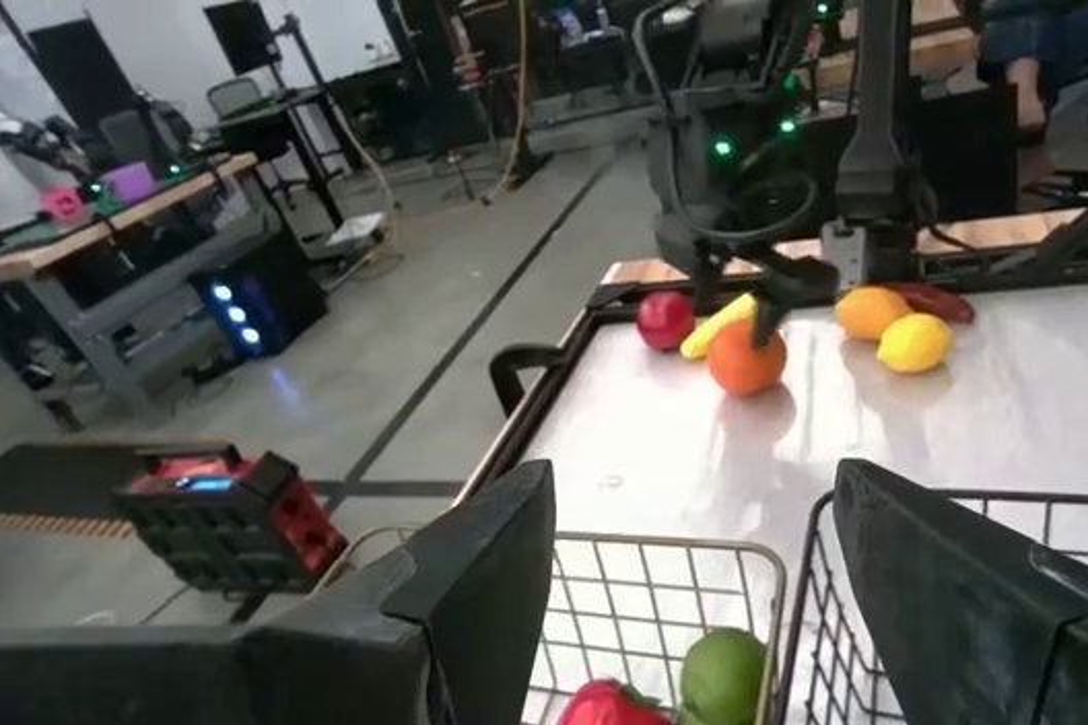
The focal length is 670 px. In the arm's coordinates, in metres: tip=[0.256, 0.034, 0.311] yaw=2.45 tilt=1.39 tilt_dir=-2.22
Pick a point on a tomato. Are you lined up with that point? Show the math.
Tomato: at (606, 703)
Spot straight below the gripper: below the picture
Offset right in the picture ≈ -0.084 m
Offset up in the picture ≈ 0.134 m
Picture right, in the arm's axes = (cos(yaw), sin(yaw)) = (cos(2.45), sin(2.45)) = (-0.770, 0.638)
Picture up, in the arm's axes = (-sin(yaw), cos(yaw)) = (-0.638, -0.770)
Move = offset right × picture right + offset up × picture up = -0.084 × (-0.770, 0.638) + 0.134 × (-0.638, -0.770) = (-0.021, -0.157) m
New position = tip + move = (0.256, 0.034) + (-0.021, -0.157) = (0.235, -0.123) m
Distance to move = √((-0.021)² + (-0.157)²) = 0.158 m
Lined up (within 0.02 m)? 0.158 ≥ 0.02, so no
